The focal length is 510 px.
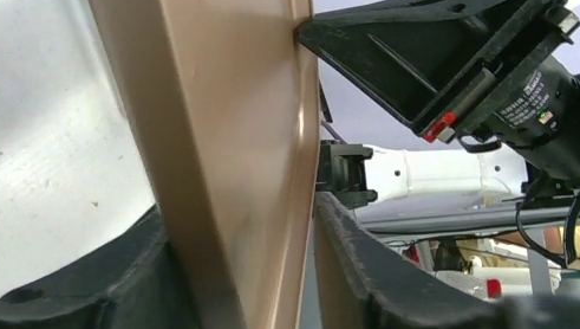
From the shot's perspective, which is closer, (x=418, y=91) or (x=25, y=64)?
(x=418, y=91)

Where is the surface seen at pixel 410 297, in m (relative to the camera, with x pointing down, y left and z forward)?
(0.019, -0.017, 0.074)

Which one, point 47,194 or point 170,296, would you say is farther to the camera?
point 47,194

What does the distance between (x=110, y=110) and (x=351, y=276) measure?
1.318 feet

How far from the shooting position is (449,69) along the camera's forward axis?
27.0cm

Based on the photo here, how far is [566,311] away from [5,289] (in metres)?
0.38

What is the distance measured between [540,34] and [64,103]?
0.34 metres

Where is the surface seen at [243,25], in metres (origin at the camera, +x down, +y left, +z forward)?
(-0.039, 0.013, 0.142)

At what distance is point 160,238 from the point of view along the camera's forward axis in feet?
0.33

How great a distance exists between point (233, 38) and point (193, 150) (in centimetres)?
4.8

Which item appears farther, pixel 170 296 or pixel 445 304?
pixel 170 296

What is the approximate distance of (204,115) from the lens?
0.311 feet

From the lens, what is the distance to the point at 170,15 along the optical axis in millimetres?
77

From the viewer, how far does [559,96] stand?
11.50 inches

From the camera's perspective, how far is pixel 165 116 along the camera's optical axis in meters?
0.09

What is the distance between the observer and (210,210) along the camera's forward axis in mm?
97

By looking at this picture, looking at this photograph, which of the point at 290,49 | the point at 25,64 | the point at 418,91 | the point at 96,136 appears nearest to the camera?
the point at 290,49

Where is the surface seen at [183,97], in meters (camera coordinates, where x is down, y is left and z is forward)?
(-0.011, 0.018, 0.084)

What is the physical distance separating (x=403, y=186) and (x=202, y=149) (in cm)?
48.5

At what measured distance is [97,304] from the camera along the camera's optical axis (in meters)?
0.07

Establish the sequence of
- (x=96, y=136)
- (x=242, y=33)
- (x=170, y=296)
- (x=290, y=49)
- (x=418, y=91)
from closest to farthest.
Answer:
(x=170, y=296), (x=242, y=33), (x=290, y=49), (x=418, y=91), (x=96, y=136)

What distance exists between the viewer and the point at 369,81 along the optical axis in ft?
0.91

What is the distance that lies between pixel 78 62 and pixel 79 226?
13.5 centimetres
